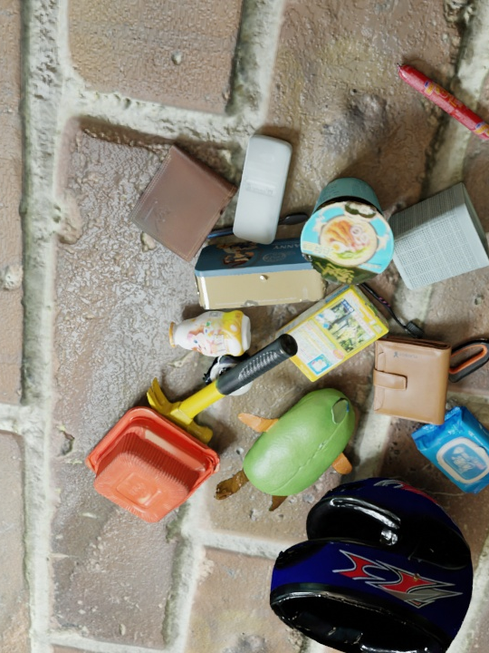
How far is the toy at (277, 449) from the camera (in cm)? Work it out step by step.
Edge pixels: (215, 498), (350, 402)
Physical size parallel to the image plane ≈ 24.5 cm
Size in the image = √((350 − 215)² + (498 − 402)²) = 166 px
Focal length ≈ 830 px
Depth = focal length × physical size / size in the image = 830 × 24.5 / 166 = 122.5 cm
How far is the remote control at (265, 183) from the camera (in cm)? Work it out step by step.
Edge pixels: (271, 136), (250, 241)
Physical size parallel to the image plane ≈ 13.5 cm
Size in the image = √((271 − 250)² + (241 − 136)²) = 107 px
Depth = focal length × physical size / size in the image = 830 × 13.5 / 107 = 104.7 cm
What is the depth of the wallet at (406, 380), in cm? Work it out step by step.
Edge pixels: (413, 338), (413, 421)
Physical size parallel to the image plane ≈ 11.7 cm
Size in the image = 421 − 338 = 83 px
Depth = focal length × physical size / size in the image = 830 × 11.7 / 83 = 117.0 cm
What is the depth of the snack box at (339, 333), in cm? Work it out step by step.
Edge pixels: (291, 359), (373, 305)
Physical size parallel to the image plane ≈ 13.8 cm
Size in the image = √((373 − 291)² + (359 − 305)²) = 98 px
Depth = focal length × physical size / size in the image = 830 × 13.8 / 98 = 116.9 cm
